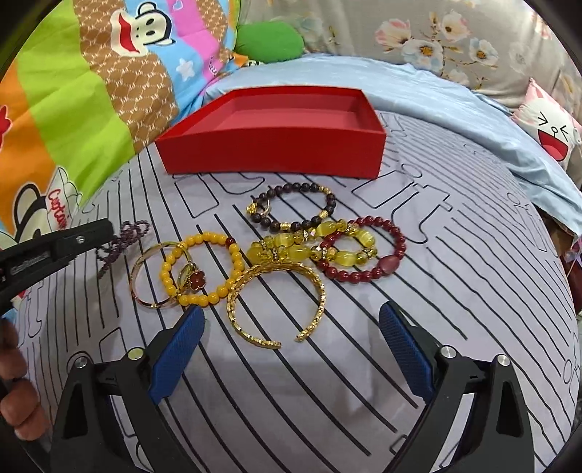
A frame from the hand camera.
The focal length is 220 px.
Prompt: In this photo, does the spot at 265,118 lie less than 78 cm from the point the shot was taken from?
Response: Yes.

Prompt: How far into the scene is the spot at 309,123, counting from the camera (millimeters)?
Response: 306 mm.

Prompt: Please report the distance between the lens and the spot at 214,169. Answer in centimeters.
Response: 22.0 cm.

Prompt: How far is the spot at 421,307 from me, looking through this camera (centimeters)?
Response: 12.3 cm.

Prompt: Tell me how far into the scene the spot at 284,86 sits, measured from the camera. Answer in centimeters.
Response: 33.1 cm.

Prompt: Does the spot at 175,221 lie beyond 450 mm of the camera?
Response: No.

